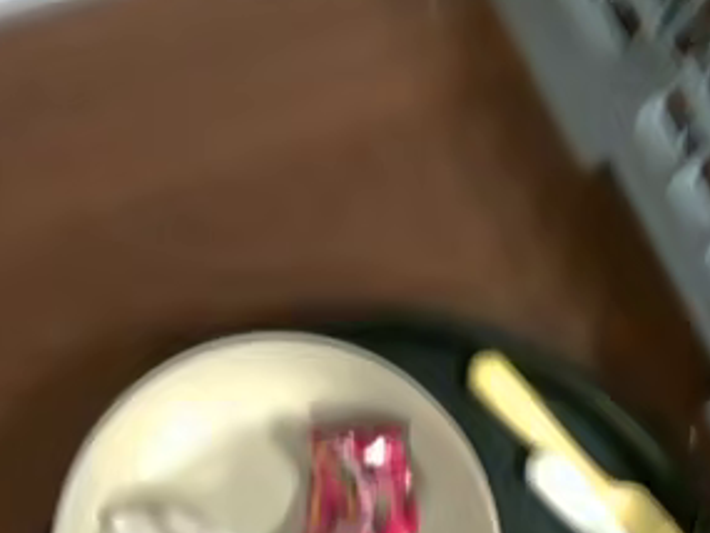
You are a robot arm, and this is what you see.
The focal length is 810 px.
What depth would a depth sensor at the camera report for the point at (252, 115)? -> around 19.4 inches
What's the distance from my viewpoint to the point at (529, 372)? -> around 17.7 inches
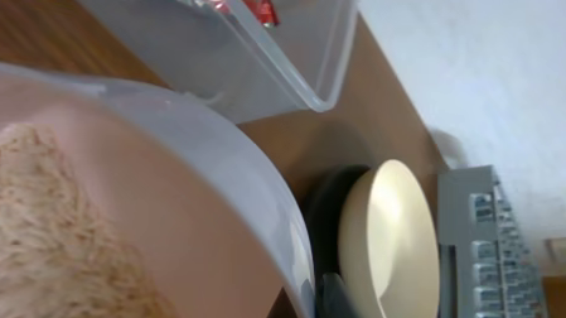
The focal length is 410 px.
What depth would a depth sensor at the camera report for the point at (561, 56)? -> around 23.4 inches
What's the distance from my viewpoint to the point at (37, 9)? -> around 9.1 inches
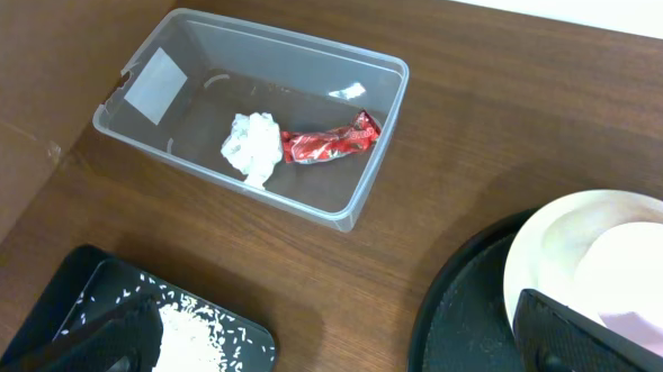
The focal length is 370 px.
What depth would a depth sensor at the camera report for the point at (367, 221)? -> around 16.5 inches
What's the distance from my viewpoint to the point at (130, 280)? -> around 17.1 inches
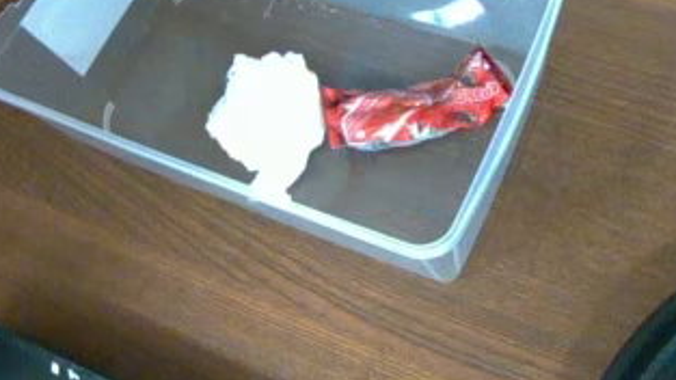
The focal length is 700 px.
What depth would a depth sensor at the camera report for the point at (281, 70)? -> around 17.9 inches
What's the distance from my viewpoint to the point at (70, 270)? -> around 18.9 inches
